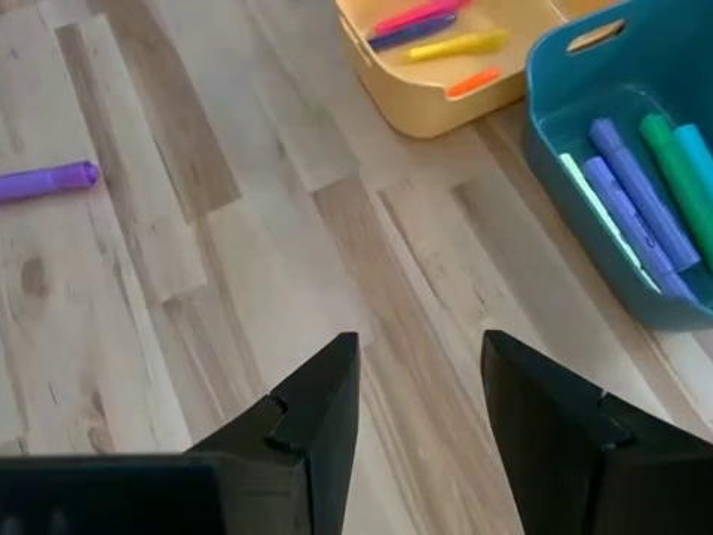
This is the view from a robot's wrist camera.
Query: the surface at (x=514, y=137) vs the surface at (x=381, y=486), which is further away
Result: surface at (x=514, y=137)
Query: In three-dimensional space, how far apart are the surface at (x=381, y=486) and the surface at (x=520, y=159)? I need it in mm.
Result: 244
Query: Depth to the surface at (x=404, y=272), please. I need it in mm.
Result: 326
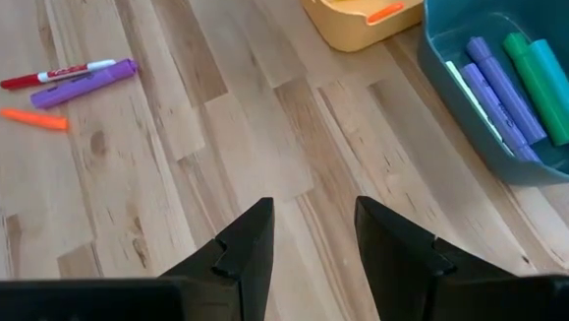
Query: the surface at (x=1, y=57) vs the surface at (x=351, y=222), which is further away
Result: surface at (x=1, y=57)
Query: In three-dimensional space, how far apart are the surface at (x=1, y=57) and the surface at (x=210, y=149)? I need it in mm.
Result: 311
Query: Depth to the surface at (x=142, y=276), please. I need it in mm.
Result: 301
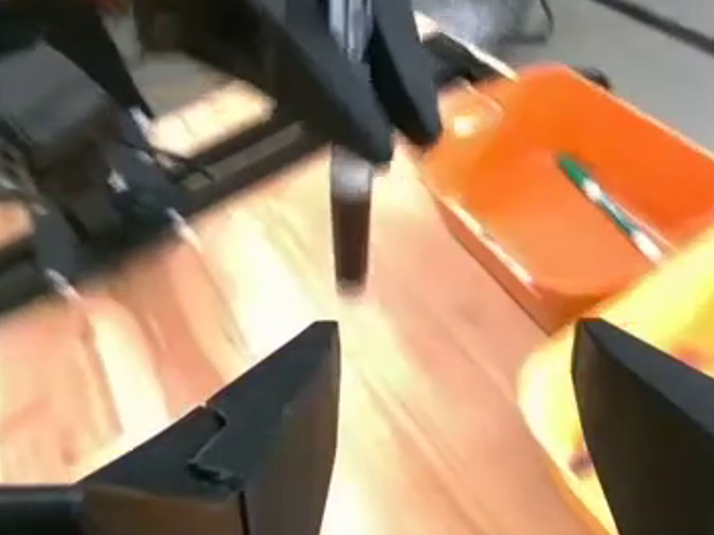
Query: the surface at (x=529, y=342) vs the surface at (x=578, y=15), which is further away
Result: surface at (x=578, y=15)
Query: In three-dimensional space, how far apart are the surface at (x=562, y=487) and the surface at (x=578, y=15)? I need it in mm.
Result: 2389
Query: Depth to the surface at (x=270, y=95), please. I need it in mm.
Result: 163
